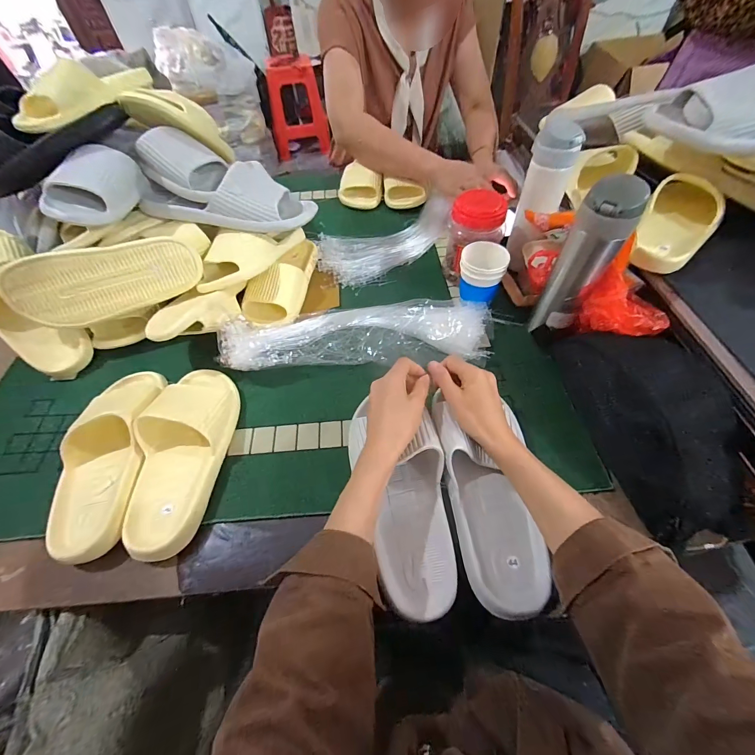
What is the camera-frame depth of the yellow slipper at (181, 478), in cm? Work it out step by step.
Opposite edges: (205, 370), (135, 560)
Actual size across the line of sight ~ 25.3 cm
Apparent size = sqrt((205 - 135)**2 + (560 - 370)**2) = 202 px
Focal length ~ 340 px
Depth = focal length * actual size / apparent size = 340 * 25.3 / 202 = 42.6 cm
